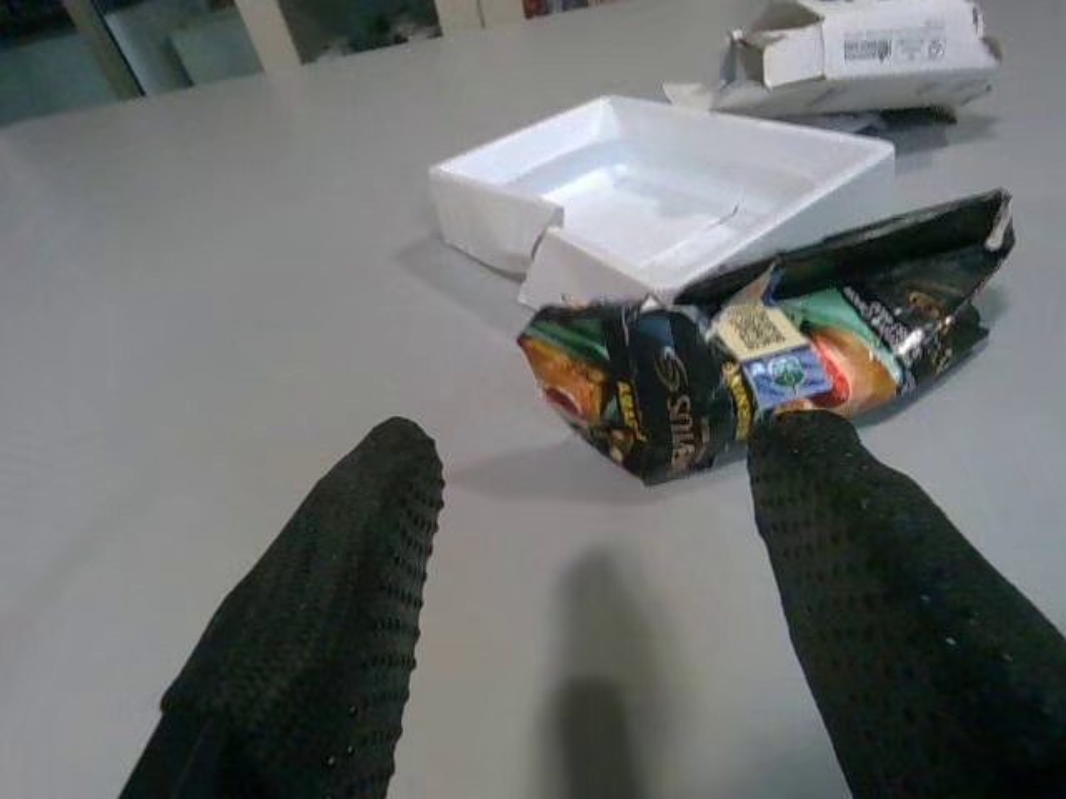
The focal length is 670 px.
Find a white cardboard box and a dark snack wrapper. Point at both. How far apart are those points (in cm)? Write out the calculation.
White cardboard box: at (617, 198), depth: about 28.9 cm
Dark snack wrapper: at (841, 323), depth: about 16.4 cm
Gap across the image: about 8.0 cm
Depth gap = 28.9 - 16.4 = 12.5 cm
Total distance = sqrt(gap across the image^2 + depth gap^2) = sqrt(8.0^2 + 12.5^2) = 14.8 cm
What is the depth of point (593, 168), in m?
0.305
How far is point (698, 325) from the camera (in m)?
0.162
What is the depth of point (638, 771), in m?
0.117
